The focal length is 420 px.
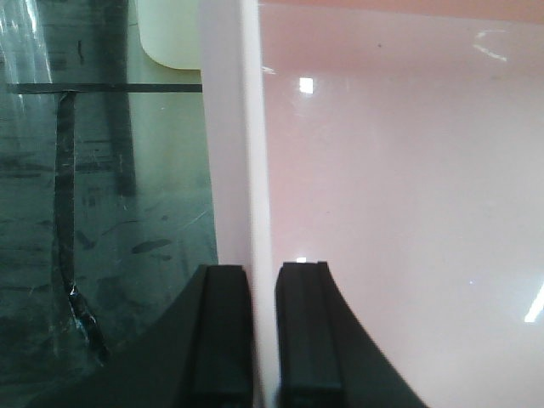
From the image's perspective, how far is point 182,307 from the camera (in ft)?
0.285

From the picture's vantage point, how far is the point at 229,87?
12.4cm

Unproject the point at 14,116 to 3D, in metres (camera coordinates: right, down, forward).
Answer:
(-0.257, -0.073, 0.439)

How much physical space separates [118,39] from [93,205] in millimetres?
288

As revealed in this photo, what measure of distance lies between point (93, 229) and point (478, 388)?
0.304m

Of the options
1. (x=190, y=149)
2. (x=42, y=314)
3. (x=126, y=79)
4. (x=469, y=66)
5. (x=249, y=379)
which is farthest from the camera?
(x=126, y=79)

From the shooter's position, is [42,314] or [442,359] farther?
[42,314]

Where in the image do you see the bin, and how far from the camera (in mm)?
(128, 213), 384 mm

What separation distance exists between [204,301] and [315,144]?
0.143 metres

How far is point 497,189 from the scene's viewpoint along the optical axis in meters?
0.237

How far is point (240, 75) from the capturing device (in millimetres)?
108

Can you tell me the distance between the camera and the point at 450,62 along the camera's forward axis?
0.237 meters

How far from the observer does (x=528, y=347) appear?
0.227 m

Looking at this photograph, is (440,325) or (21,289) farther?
(21,289)

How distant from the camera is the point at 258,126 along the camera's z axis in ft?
0.340

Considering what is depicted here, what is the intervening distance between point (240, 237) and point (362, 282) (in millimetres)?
118

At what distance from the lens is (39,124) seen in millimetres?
438

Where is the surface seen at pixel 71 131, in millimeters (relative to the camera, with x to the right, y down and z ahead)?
(-199, -57, 441)
